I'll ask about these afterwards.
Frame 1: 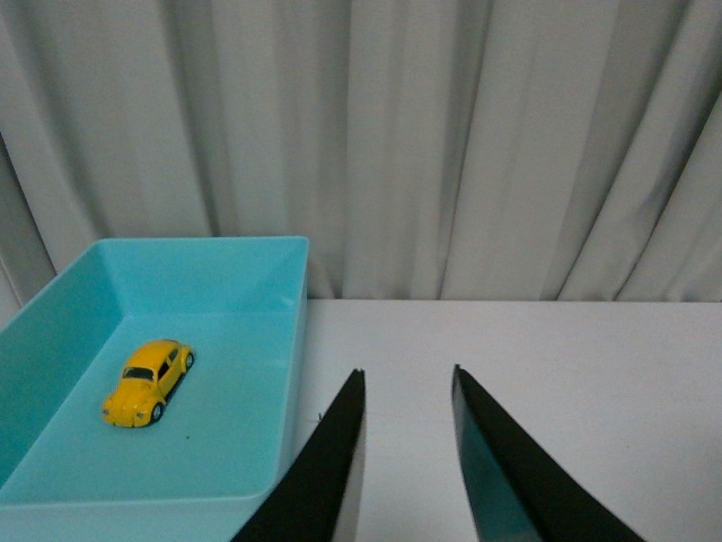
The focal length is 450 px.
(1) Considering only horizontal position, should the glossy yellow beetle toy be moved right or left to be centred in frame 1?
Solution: right
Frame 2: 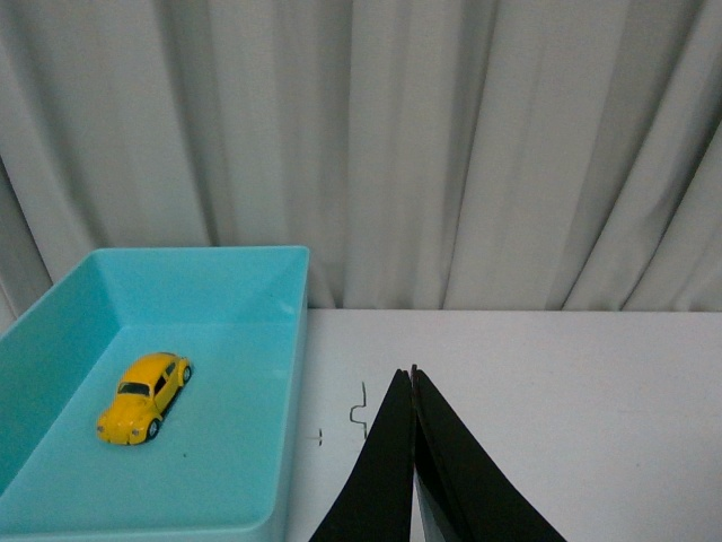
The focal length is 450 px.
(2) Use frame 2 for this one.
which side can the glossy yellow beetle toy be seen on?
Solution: left
